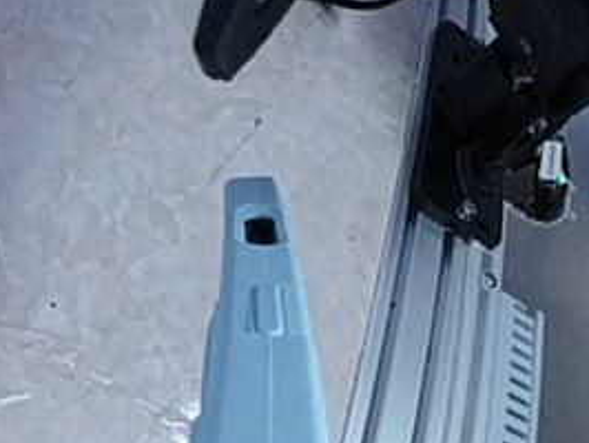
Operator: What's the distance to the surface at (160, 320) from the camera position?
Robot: Around 34.6 centimeters
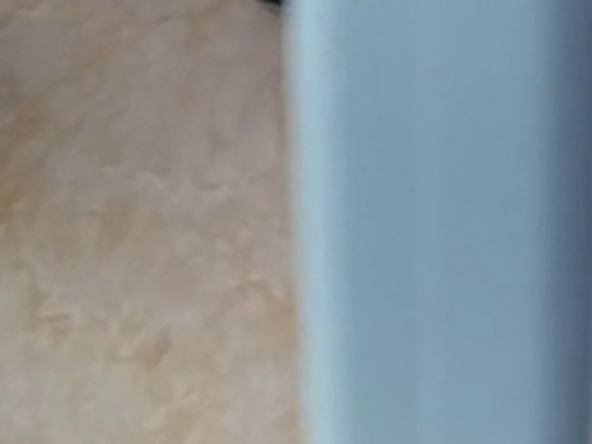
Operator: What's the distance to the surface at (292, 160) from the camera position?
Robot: Around 43.3 centimeters
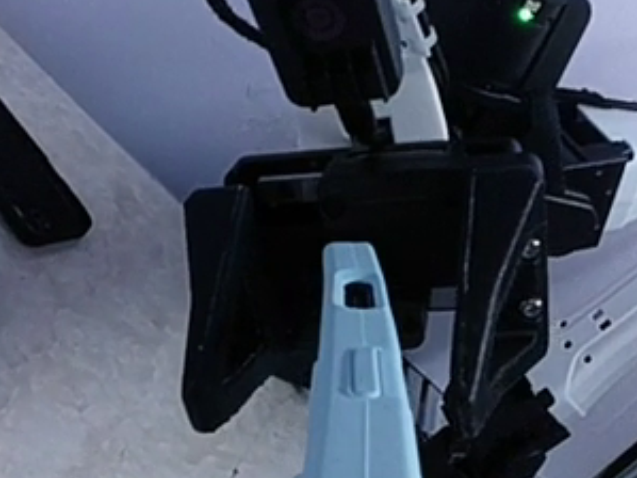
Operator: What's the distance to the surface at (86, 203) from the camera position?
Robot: Around 57.5 centimeters
